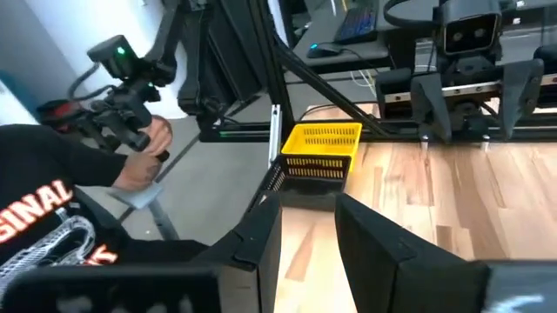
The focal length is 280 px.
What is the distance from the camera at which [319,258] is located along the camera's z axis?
17.65 inches

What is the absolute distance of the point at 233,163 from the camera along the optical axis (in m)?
2.332

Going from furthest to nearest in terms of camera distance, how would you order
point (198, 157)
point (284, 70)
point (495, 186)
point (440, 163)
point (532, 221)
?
point (198, 157)
point (284, 70)
point (440, 163)
point (495, 186)
point (532, 221)

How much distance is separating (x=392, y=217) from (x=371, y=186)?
0.085 meters

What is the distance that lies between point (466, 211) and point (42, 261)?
717 millimetres

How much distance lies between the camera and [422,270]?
5.4 cm

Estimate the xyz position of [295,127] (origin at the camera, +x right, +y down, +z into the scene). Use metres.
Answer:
(0.024, -0.074, 0.673)

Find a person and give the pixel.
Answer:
(60, 200)

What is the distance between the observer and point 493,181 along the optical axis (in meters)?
0.490

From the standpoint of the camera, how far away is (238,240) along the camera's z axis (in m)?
0.068

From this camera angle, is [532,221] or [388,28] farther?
[388,28]

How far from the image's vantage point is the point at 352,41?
106.7cm

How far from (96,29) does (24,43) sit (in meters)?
0.702

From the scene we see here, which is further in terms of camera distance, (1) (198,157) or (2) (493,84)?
(1) (198,157)

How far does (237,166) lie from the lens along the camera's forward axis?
7.528ft

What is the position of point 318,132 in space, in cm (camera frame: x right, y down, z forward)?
(7.9, -6.2, 67.1)

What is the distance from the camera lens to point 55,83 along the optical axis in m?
2.814

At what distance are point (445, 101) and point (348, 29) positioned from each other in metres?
0.942
